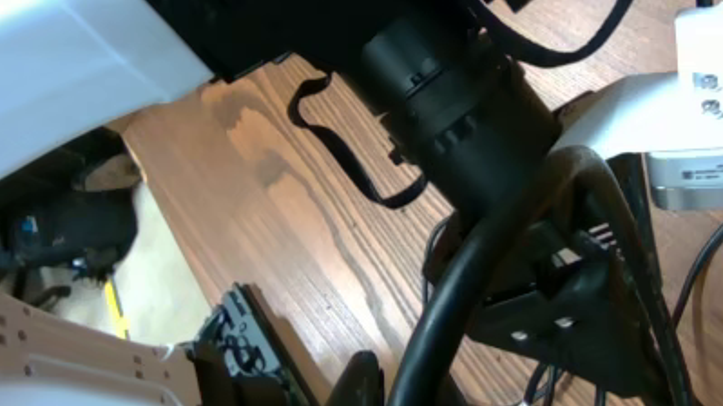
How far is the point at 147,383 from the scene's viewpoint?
1.320 feet

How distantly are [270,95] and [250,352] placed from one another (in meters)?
0.31

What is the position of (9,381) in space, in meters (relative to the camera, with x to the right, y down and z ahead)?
(-0.172, 0.087, 0.305)

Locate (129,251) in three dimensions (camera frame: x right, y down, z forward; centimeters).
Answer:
(-85.6, 17.4, 225.5)

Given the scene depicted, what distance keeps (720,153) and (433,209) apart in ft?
1.20

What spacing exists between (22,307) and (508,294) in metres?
0.27

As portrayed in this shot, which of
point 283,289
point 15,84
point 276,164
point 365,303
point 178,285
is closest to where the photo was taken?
point 15,84

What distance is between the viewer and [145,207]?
7.375ft

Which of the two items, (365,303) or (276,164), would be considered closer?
(365,303)

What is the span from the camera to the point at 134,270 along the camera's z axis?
7.221ft

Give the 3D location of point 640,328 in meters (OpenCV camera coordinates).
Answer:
(0.104, 0.047, 0.214)

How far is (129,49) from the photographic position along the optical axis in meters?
0.16

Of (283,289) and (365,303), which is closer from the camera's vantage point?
(365,303)

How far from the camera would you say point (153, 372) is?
0.41 metres

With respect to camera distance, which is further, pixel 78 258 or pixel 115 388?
pixel 78 258

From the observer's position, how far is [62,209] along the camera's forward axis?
2150mm

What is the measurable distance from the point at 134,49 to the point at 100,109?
27 mm

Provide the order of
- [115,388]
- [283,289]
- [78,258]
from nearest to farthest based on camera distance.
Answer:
1. [115,388]
2. [283,289]
3. [78,258]

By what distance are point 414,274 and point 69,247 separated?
190.6 cm

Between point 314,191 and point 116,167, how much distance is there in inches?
71.06

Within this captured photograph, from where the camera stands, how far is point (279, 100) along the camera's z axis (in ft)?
2.34

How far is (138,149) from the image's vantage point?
2.872ft

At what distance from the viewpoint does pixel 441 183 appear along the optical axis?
0.720 feet
